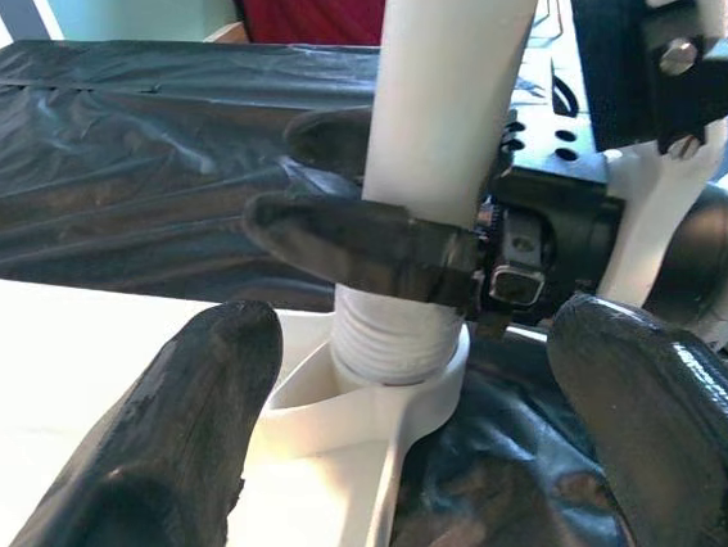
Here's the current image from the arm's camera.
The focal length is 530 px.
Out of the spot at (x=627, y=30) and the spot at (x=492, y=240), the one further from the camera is the spot at (x=492, y=240).
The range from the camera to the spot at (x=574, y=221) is 128 millimetres.
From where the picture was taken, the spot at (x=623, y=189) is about 126 millimetres away.
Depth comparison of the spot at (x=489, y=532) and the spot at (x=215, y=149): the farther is the spot at (x=215, y=149).
